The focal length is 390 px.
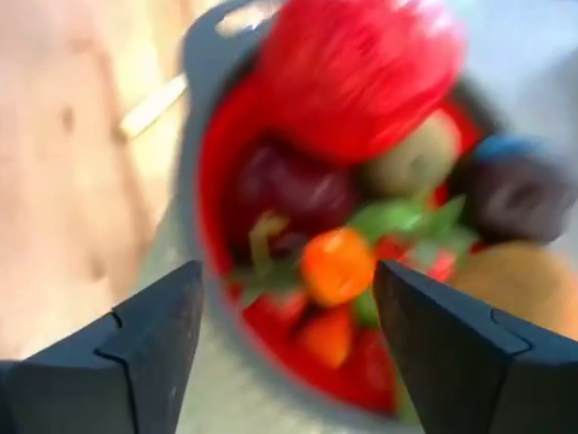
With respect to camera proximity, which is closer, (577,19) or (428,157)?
(428,157)

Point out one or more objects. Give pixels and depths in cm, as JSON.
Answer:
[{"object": "large red apple", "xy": [352, 66], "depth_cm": 13.6}, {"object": "dark plum", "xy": [292, 192], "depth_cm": 17.4}, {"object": "leafy tangerine", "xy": [341, 265], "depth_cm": 17.5}]

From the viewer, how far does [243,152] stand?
7.31 inches

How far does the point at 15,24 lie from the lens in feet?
1.151

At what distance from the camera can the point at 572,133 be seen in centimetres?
209.2

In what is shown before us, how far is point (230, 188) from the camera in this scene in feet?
0.602

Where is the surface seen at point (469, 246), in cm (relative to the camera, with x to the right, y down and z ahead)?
(8.7, 1.4, 19.8)

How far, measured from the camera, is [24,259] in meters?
0.304

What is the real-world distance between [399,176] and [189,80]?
10.8 cm

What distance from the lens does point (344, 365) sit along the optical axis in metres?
0.178

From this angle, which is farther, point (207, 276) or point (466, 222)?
point (466, 222)

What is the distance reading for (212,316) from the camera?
141 millimetres

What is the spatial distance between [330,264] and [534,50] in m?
2.546

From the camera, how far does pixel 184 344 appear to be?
8.6 cm

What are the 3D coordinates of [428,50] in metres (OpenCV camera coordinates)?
(0.047, -0.057, 0.137)

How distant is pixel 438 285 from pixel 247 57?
0.435 feet

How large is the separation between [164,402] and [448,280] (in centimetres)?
13.5

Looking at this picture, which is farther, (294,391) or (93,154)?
(93,154)
